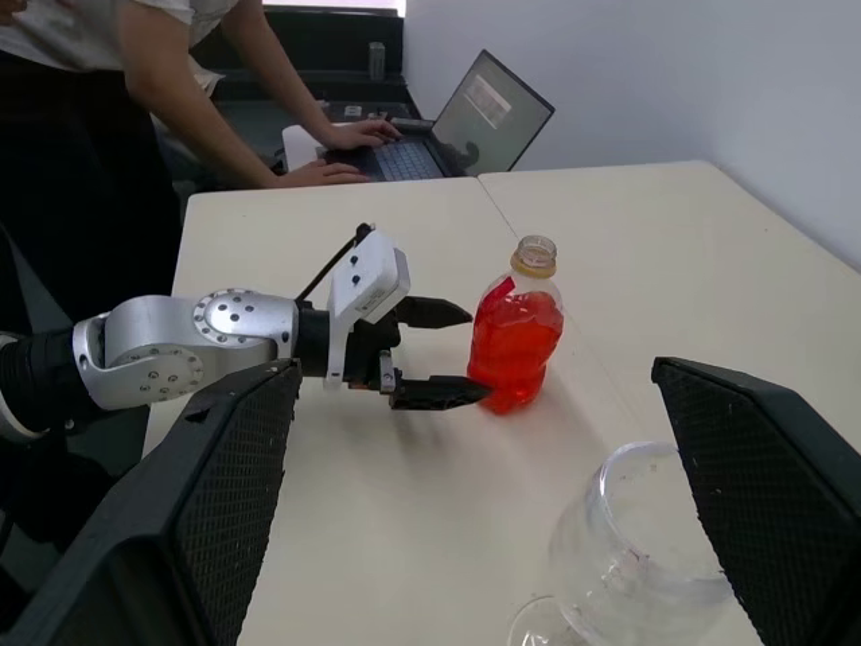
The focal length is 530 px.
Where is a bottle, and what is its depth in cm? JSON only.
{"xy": [518, 337], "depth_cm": 38.5}
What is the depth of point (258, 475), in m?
0.08
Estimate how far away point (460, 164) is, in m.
1.13
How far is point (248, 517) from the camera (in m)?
0.08
